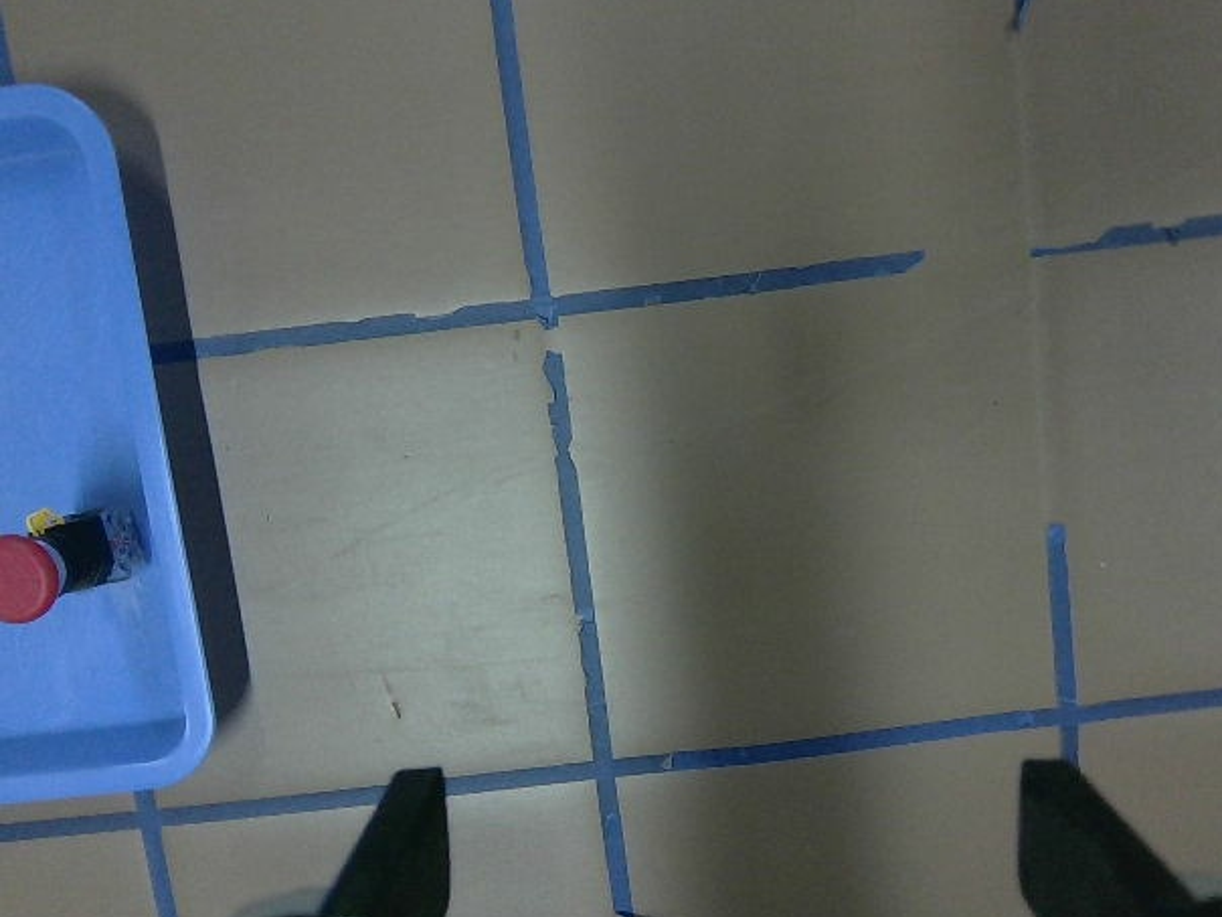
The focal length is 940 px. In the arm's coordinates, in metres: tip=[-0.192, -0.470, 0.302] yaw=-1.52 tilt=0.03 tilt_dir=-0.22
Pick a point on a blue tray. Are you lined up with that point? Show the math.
Blue tray: at (106, 695)
Spot straight below the gripper: (678, 508)
Error right in the image ~ -0.295 m
Error up in the image ~ -0.089 m
Image right, in the arm's axes = (cos(yaw), sin(yaw)) = (cos(-1.52), sin(-1.52)) = (0.051, -0.999)
Image up, in the arm's axes = (-sin(yaw), cos(yaw)) = (0.999, 0.051)
Move = error right * image right + error up * image up = -0.295 * (0.051, -0.999) + (-0.089) * (0.999, 0.051) = (-0.104, 0.290) m
Target = tip + move = (-0.192, -0.470) + (-0.104, 0.290) = (-0.296, -0.180) m
Distance to move = sqrt((-0.104)**2 + 0.290**2) = 0.308 m
Lined up (within 0.02 m)? 0.308 >= 0.02, so no
